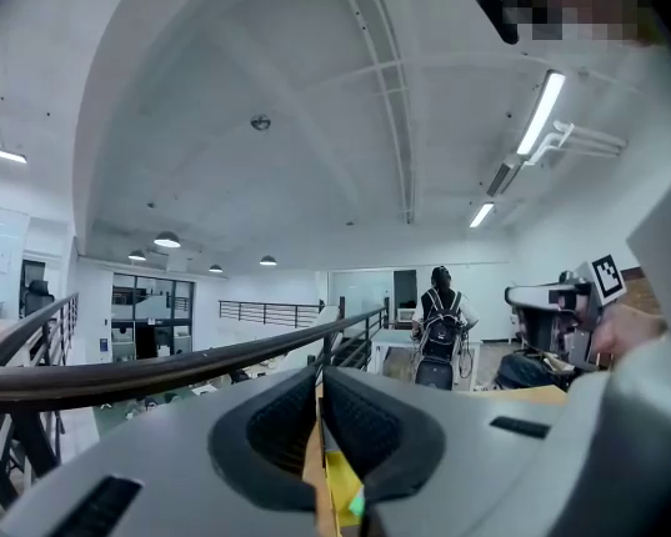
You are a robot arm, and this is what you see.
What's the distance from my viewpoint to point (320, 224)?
5.654 meters
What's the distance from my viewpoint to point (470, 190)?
3.608 meters
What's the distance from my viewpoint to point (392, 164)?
3.222 meters
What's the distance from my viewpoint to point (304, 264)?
6.269 meters
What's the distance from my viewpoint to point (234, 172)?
3.062 meters
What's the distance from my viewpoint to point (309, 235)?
6.303 meters
